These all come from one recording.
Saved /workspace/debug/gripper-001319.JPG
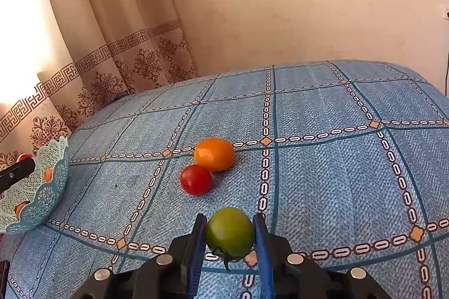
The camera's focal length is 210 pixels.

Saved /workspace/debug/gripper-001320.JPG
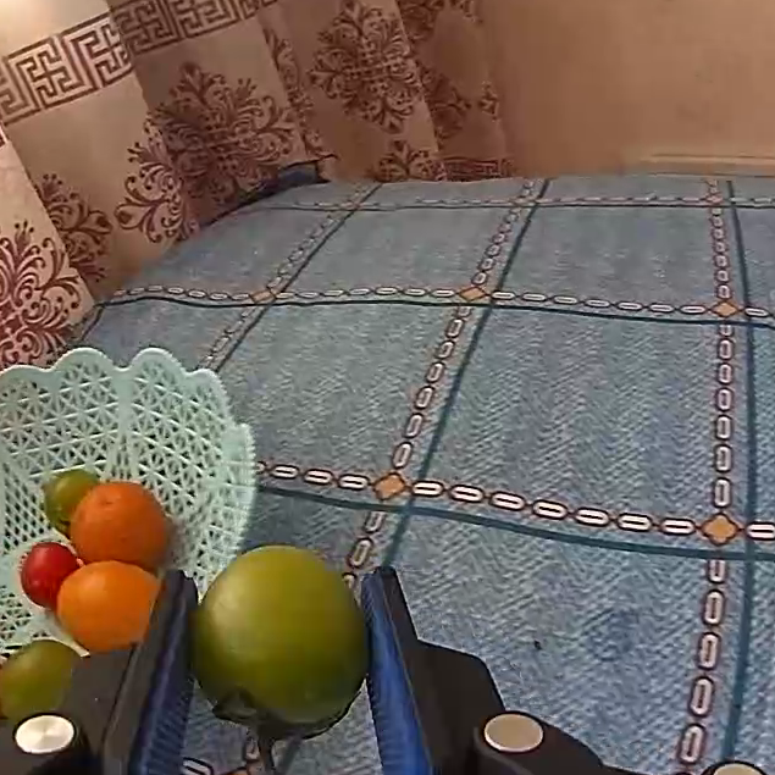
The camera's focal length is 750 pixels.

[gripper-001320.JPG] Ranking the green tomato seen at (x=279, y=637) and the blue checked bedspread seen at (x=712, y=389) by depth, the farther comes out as the blue checked bedspread.
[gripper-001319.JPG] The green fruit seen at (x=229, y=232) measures 2.8cm across.
